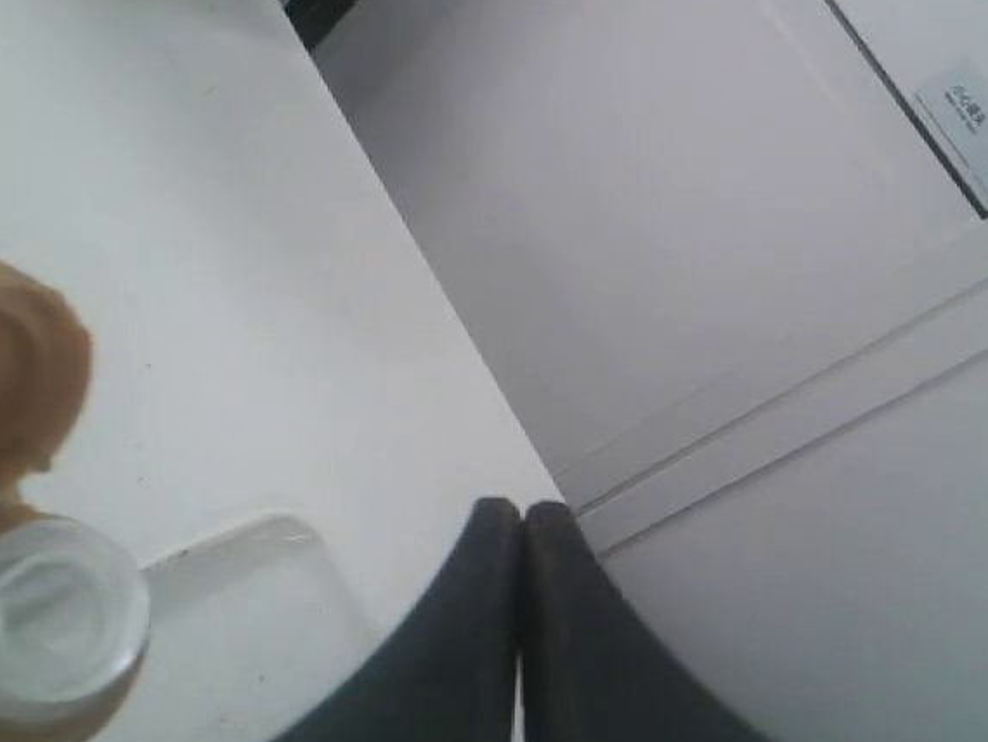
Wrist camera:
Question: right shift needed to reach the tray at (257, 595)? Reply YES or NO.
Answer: NO

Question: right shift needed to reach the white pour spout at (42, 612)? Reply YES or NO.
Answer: NO

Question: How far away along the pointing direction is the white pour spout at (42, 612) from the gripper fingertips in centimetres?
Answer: ~0.6 cm

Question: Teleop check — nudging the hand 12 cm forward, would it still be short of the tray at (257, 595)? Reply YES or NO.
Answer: YES

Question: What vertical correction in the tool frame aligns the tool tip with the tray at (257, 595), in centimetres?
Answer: down by 20.2 cm

